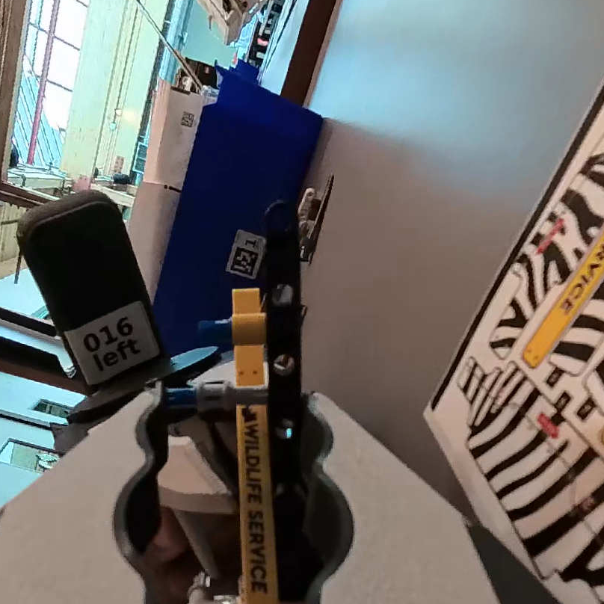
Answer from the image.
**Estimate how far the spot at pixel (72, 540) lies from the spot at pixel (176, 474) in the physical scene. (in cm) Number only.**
7.5

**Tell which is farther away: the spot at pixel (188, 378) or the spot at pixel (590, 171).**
spot at pixel (188, 378)

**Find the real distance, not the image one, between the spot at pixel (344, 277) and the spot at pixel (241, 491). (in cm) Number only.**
20.7

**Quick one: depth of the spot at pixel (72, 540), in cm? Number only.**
7.9

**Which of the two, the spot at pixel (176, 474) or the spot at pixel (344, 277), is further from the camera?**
spot at pixel (344, 277)

